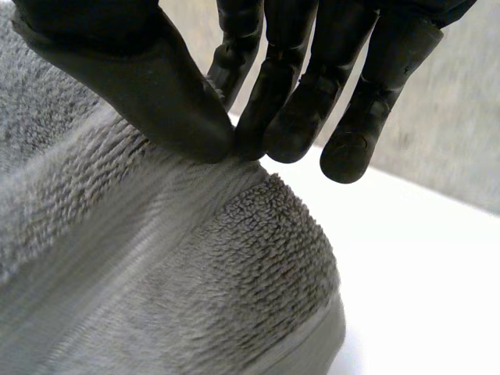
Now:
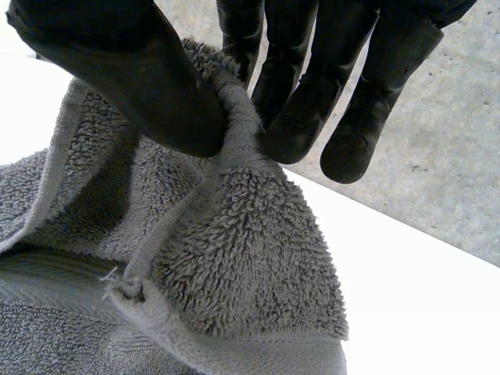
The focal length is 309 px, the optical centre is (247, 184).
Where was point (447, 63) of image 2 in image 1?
out of view
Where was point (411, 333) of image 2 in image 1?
out of view
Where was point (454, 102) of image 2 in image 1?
out of view
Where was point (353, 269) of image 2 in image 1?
[471, 290]
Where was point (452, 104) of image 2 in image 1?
out of view
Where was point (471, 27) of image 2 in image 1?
out of view
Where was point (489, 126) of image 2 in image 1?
out of view
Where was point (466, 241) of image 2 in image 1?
out of view
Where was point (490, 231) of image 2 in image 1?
out of view
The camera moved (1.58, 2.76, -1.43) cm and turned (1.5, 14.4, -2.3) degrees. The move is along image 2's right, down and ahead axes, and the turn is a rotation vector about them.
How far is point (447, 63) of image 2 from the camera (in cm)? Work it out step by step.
Same point in image 1: out of view, so can't triangulate
Estimated depth: about 50.5 cm
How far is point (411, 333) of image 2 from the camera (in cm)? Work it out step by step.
Same point in image 1: out of view, so can't triangulate
Estimated depth: about 38.5 cm
